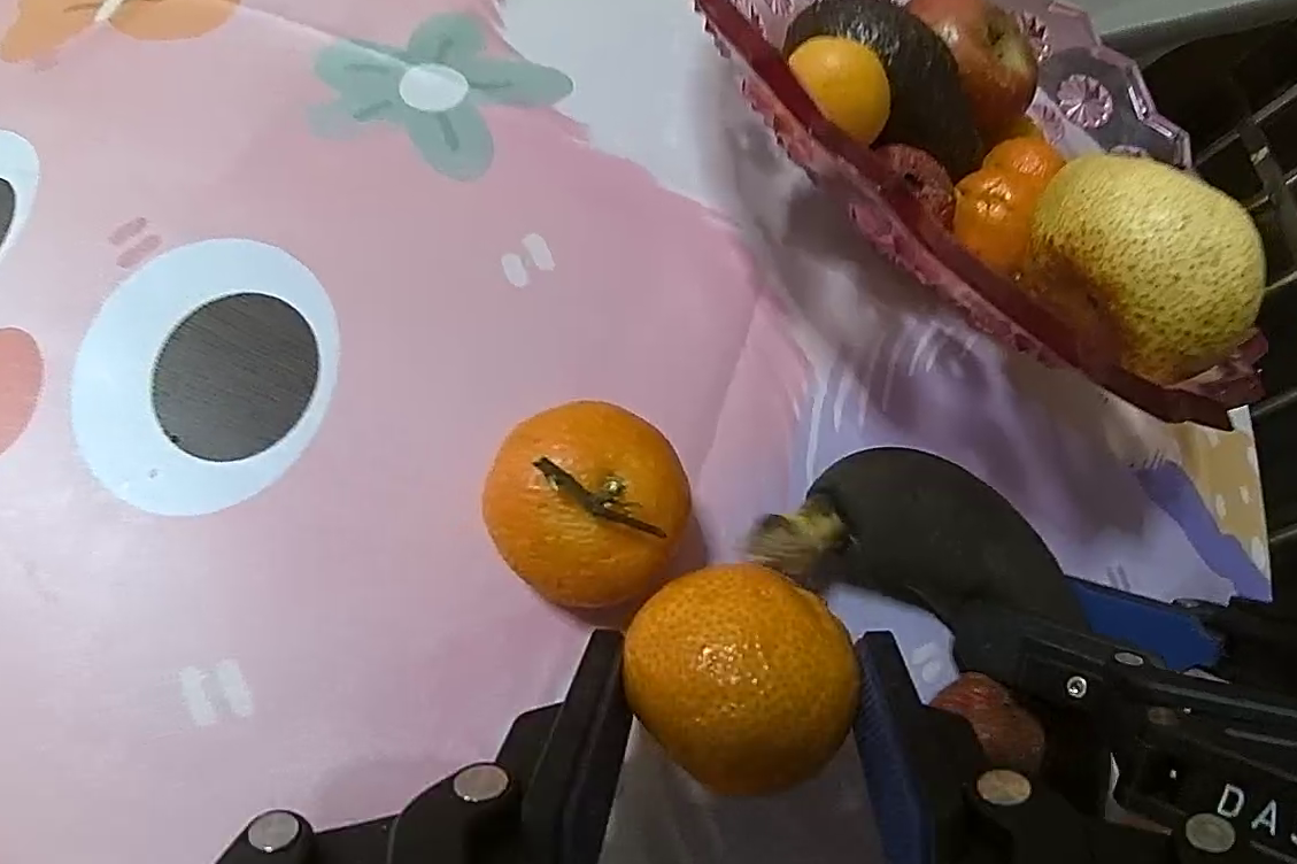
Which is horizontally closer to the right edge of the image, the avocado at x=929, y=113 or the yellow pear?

The yellow pear.

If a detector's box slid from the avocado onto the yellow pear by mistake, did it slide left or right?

Right.

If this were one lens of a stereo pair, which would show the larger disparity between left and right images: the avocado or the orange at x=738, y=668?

The orange.

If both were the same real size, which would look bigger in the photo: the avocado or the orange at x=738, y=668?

The orange.

